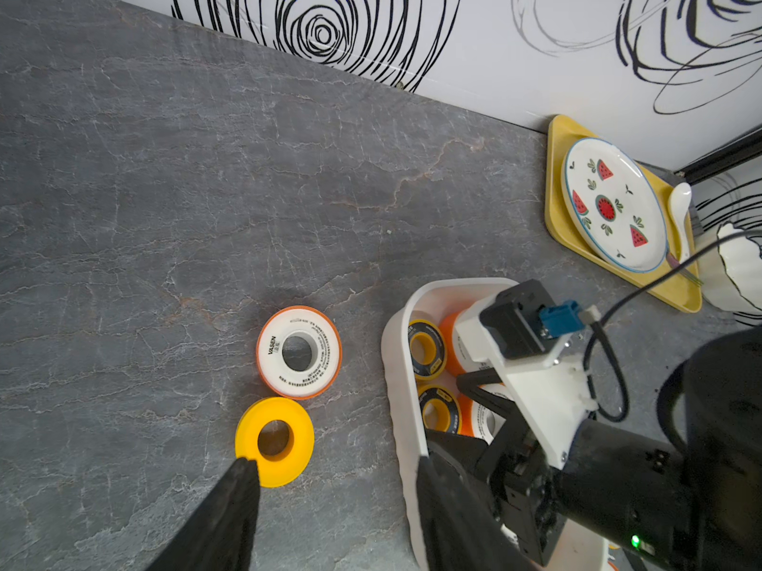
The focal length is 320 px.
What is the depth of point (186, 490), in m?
0.23
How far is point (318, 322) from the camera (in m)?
0.27
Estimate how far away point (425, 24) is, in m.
0.38
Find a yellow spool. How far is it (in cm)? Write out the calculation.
Position in the image: (301, 445)
Edge pixels: (249, 407), (302, 471)
Span in the image = √((302 − 249)² + (471 − 407)²) = 83 px
Physical span ≈ 6.0 cm
Depth = focal length × physical span ÷ span in the image = 320 × 6.0 ÷ 83 = 23.1 cm
